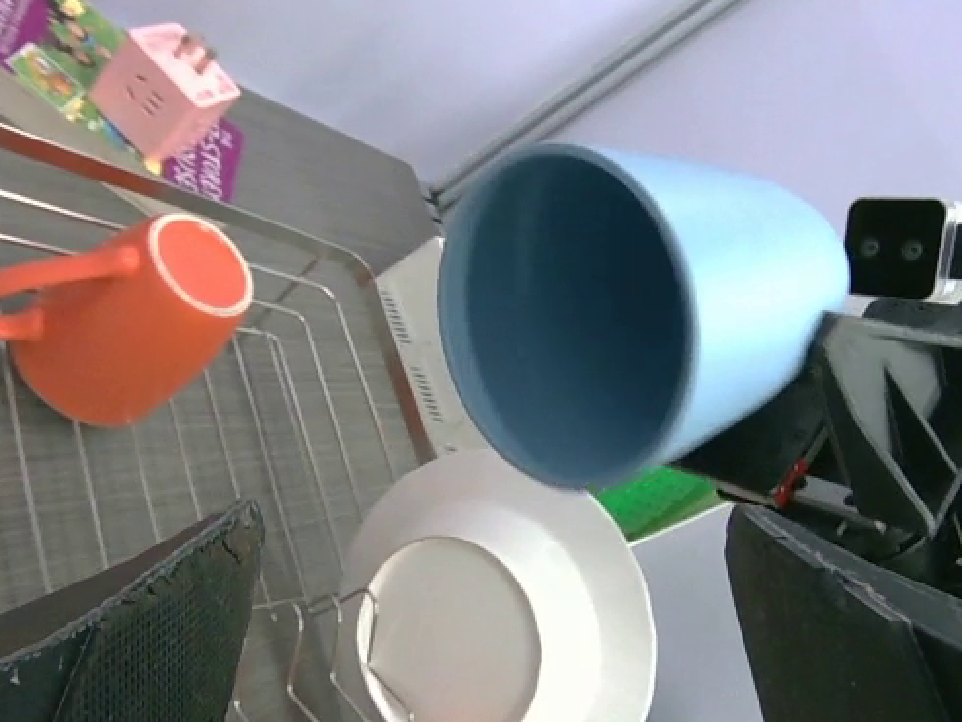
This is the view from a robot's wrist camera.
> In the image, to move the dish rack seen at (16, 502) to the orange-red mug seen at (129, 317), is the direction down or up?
up
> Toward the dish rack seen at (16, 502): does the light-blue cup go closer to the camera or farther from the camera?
farther
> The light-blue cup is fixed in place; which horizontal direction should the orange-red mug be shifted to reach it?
right
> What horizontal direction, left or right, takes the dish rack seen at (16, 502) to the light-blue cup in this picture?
right
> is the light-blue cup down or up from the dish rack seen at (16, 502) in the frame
up
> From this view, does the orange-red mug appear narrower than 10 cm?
Nope
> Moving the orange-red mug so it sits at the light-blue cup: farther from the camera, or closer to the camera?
closer
